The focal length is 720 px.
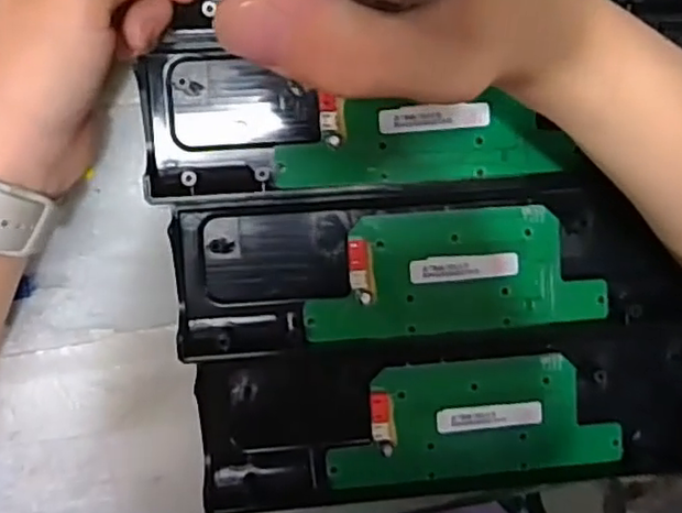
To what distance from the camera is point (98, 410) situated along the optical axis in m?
0.322

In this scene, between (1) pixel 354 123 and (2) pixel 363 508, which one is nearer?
(1) pixel 354 123

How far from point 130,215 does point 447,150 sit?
14.4 cm

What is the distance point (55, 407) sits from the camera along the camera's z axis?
1.056 feet

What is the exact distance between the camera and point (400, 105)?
1.026 feet

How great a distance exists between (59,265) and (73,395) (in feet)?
0.191

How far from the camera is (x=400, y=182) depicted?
31.7 centimetres

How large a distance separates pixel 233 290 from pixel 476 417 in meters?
0.125

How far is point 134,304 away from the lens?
1.055 feet

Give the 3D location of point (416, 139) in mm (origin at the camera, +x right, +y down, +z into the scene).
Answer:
(33, -52, 316)

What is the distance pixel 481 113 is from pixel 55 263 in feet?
0.658

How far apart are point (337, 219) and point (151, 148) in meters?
0.087

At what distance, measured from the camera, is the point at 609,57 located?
19.8 centimetres

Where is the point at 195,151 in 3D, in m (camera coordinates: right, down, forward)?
(-0.065, -0.047, 0.318)

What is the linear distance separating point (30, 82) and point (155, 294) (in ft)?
0.367

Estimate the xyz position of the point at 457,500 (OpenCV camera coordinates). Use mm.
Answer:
(56, 118, 346)

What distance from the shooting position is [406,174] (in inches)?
12.45

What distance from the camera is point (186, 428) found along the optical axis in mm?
319

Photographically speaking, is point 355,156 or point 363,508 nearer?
point 355,156

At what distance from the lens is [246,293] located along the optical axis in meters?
0.323
